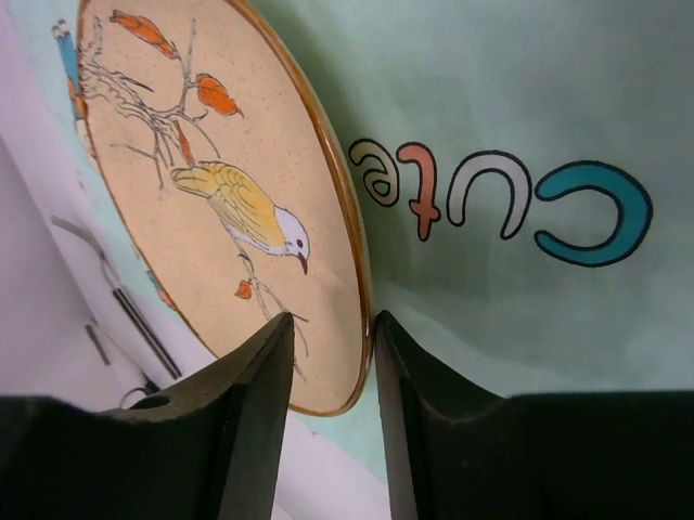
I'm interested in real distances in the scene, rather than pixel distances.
the spot at pixel [262, 502] ↔ the spot at pixel [103, 353] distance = 0.79 m
line length the spot at pixel [253, 298] to the spot at pixel [239, 392] = 0.15 m
the spot at pixel [262, 502] distance from viewpoint = 0.10 m
the spot at pixel [253, 298]/the spot at pixel [195, 28] closer to camera = the spot at pixel [195, 28]
the spot at pixel [422, 228] distance to camera = 0.13 m
range the spot at pixel [422, 228] to the spot at pixel [624, 167] = 0.06 m
distance from camera to the spot at pixel [103, 353] = 0.76 m
the spot at pixel [239, 392] z distance from camera = 0.08 m
